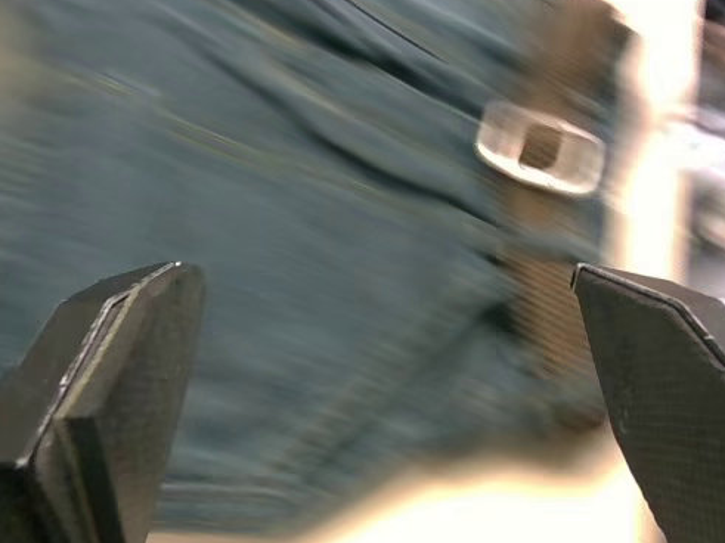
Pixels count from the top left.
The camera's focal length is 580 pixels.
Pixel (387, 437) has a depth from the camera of 0.212 metres.
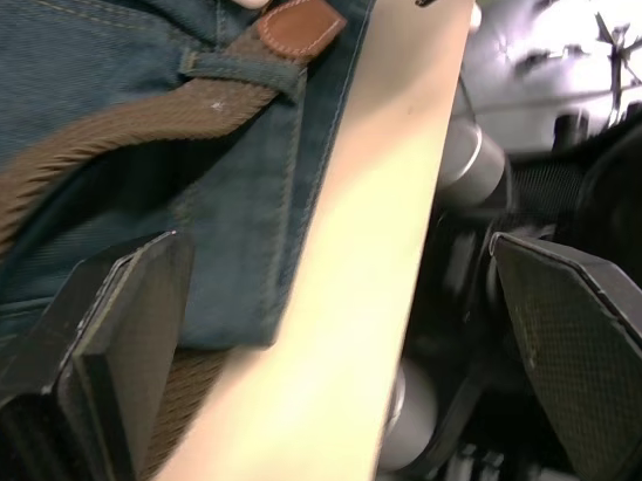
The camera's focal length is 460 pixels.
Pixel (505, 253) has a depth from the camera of 0.099 metres.
